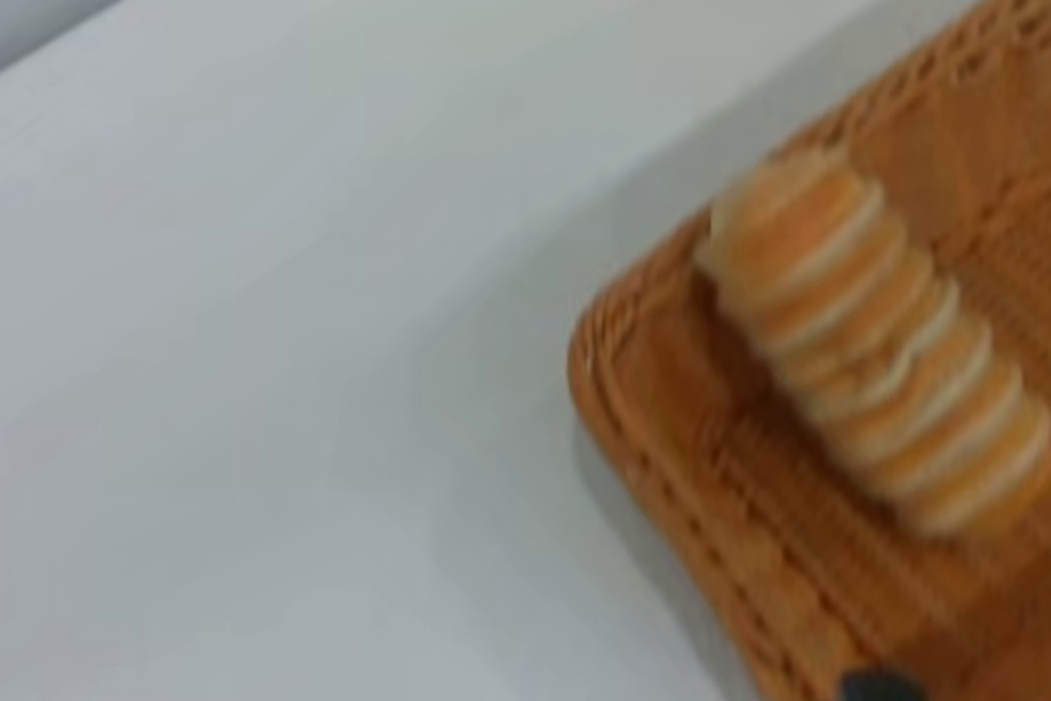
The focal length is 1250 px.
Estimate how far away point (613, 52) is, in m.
0.490
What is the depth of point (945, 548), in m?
0.414
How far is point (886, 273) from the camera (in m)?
0.358
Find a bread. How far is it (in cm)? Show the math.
Pixel: (865, 335)
Edges: (748, 179), (1011, 522)
Size in pixels = √((1011 - 748)² + (522 - 179)²) = 432 px
Real size ≈ 13.5 cm
Depth = focal length · real size / size in pixels = 1250 · 13.5 / 432 = 39.1 cm
